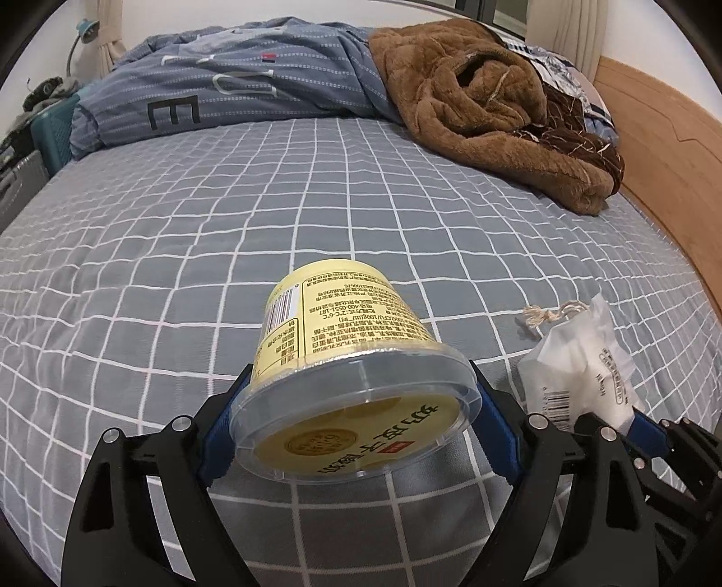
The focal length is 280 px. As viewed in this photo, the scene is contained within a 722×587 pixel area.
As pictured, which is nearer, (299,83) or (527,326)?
(527,326)

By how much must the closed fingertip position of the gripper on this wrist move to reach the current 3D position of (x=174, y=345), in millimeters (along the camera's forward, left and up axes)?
(26, 124, 2)

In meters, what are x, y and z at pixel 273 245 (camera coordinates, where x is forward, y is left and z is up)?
(0.228, 0.073, 0.044)

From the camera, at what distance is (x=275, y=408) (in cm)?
6.4

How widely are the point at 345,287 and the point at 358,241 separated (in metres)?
0.150

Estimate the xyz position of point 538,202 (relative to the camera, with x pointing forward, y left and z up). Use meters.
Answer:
(0.386, -0.311, 0.163)

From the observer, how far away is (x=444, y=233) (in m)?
0.269

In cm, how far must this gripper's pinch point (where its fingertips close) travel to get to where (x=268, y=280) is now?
10.9

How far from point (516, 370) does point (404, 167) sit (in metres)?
0.346

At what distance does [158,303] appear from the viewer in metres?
0.175

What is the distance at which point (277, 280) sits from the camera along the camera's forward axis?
20.2 cm

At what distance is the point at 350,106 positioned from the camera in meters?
0.556

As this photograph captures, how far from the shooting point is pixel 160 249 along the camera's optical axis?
21.2 centimetres

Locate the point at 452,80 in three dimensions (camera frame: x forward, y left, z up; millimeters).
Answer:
(428, -197, 455)

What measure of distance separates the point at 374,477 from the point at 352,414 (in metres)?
0.080

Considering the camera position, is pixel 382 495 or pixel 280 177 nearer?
pixel 382 495

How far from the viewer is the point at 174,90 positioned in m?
0.421

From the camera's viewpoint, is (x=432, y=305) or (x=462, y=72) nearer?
(x=432, y=305)

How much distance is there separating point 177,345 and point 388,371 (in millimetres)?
159

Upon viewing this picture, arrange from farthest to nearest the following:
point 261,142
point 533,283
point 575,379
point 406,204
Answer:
point 261,142 → point 406,204 → point 533,283 → point 575,379

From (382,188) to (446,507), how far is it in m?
0.330

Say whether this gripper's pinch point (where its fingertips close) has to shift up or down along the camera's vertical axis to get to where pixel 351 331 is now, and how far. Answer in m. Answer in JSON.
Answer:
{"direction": "up", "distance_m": 0.025}

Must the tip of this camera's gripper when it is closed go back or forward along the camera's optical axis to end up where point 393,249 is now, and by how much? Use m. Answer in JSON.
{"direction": "forward", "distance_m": 0.111}

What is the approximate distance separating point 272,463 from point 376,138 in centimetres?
57.0

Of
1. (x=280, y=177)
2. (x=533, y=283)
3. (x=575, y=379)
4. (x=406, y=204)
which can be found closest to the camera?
(x=575, y=379)

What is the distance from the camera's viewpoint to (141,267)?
19.4 centimetres

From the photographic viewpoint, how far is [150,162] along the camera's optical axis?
380 millimetres
